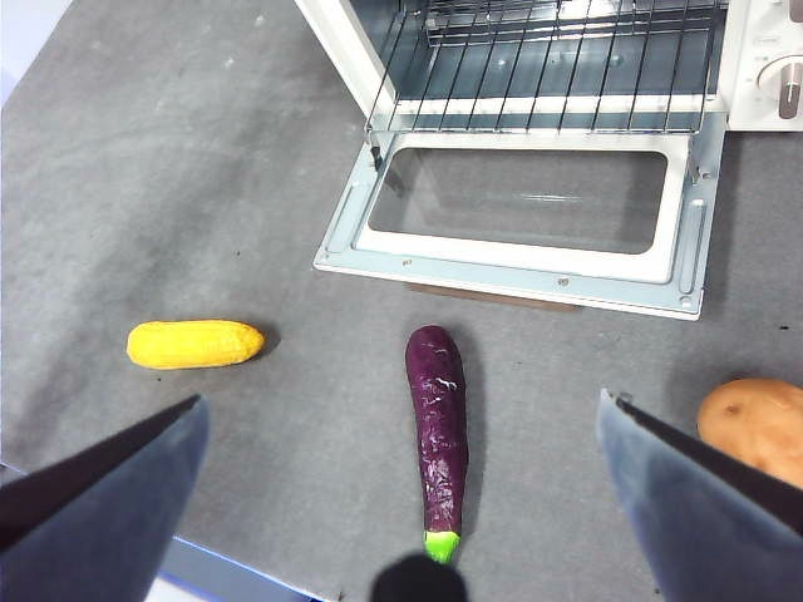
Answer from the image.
What is the forward (approach-axis) distance from the jaw tips to the corn?
A) 6.0 in
B) 2.9 in
C) 12.6 in
Answer: C) 12.6 in
I need to center on the brown potato. Shift left or right?
A) right
B) left
Answer: A) right
What lateral correction lines the TCP up with the corn?
A) right 7.2 in
B) left 7.2 in
Answer: B) left 7.2 in
